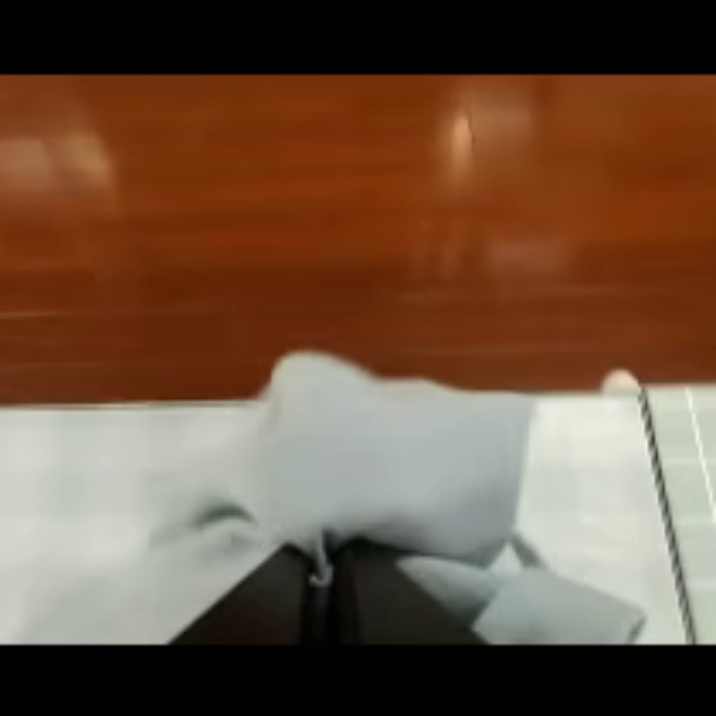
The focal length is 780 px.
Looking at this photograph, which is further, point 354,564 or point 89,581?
point 89,581

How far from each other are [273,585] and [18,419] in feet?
1.873

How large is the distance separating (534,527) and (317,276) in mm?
288

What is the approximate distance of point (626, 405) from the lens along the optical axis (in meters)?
0.654

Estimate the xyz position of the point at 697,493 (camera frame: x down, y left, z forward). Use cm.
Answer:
(10.7, -26.5, 62.1)

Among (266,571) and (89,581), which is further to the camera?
(89,581)

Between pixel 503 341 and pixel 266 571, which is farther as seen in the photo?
pixel 503 341

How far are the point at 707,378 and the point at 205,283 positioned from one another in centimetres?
44.2

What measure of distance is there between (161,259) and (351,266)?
0.576 ft

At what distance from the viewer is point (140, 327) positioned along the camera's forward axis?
0.689 meters

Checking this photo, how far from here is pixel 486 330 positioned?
2.256 ft

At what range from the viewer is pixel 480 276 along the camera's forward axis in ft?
2.321

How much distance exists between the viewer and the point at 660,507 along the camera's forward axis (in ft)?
2.023

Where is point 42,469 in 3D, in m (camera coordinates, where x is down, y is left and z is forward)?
(0.093, 0.263, 0.632)

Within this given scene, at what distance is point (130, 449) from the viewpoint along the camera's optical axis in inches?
25.25

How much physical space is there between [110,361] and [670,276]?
500mm

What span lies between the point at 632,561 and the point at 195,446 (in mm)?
356

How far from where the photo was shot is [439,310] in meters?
0.695

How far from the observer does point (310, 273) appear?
2.324ft

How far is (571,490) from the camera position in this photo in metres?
0.616

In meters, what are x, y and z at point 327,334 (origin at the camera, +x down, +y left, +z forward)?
(-0.021, 0.027, 0.687)
